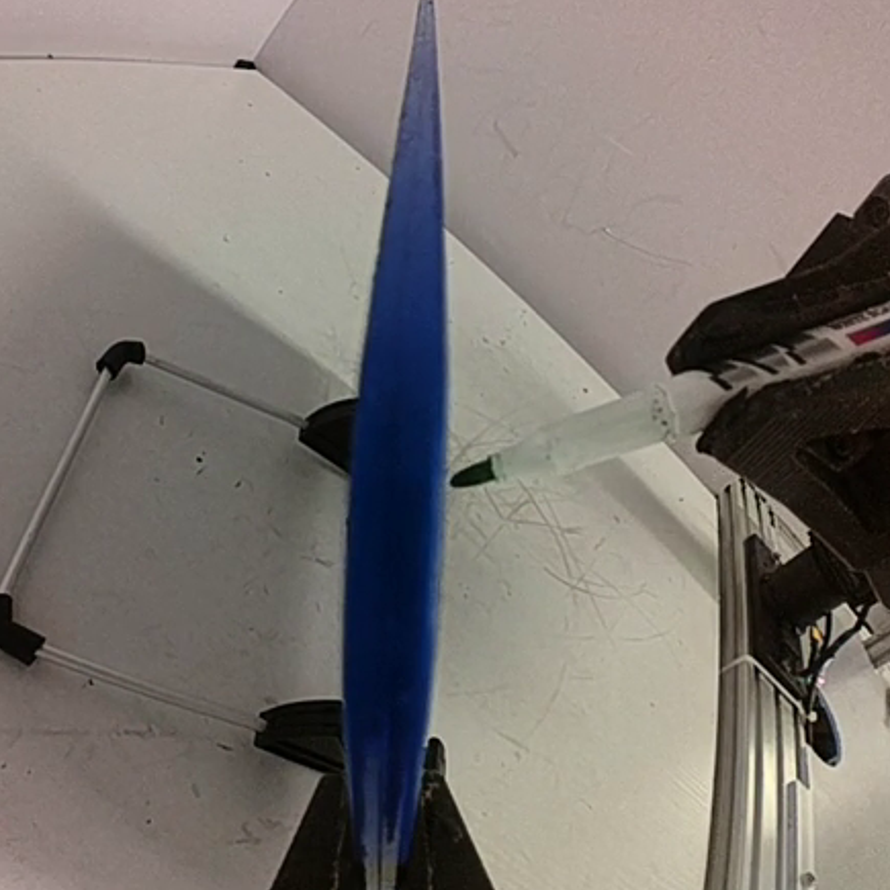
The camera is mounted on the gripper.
Can you confirm the jaws are lined up with the marker at (x=676, y=408) to within 5 cm? Return a boolean.
False
Along the direction of approach, how far does the marker at (x=676, y=408) lie ahead of the tips? Answer in centimetres. Just the number.
3.1
